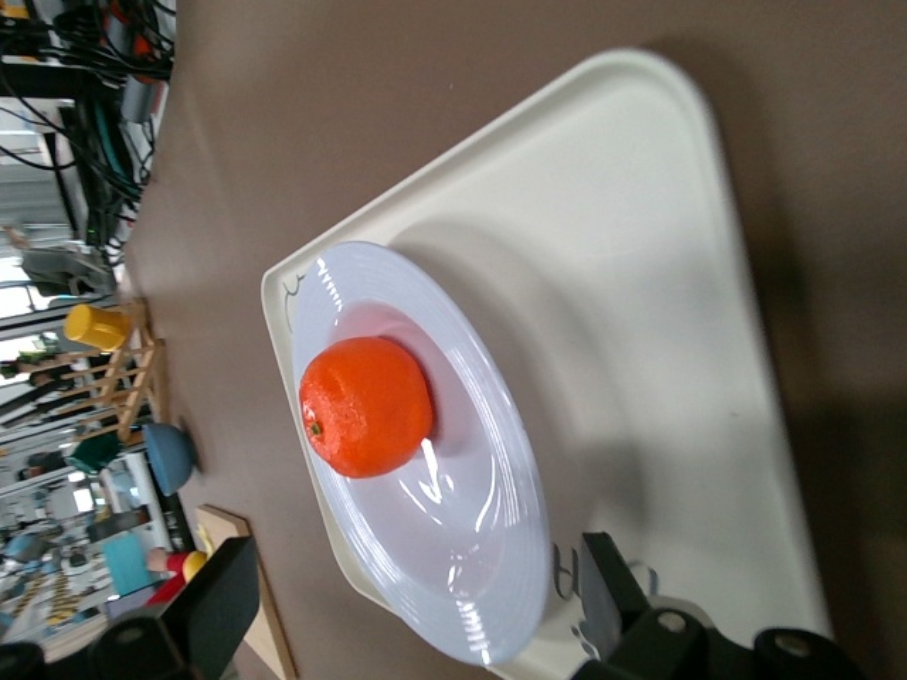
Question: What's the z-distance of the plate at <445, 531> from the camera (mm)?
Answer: 323 millimetres.

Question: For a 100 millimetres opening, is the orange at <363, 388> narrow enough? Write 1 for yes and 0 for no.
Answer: 1

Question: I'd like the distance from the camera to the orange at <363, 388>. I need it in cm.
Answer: 26.6 centimetres.

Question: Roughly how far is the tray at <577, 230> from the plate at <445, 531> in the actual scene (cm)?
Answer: 20.3 centimetres.

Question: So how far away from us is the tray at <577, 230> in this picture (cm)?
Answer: 19.7 centimetres.

